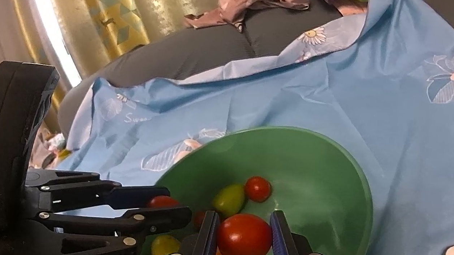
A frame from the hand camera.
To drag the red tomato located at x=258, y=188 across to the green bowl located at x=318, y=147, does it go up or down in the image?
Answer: up
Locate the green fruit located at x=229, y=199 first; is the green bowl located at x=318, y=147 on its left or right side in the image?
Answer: right
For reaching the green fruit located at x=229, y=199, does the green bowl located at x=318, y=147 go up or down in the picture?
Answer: down
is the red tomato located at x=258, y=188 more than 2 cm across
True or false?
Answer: true
